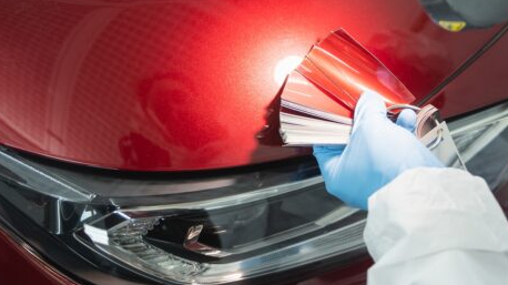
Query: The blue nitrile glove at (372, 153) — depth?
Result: approx. 105.2 centimetres
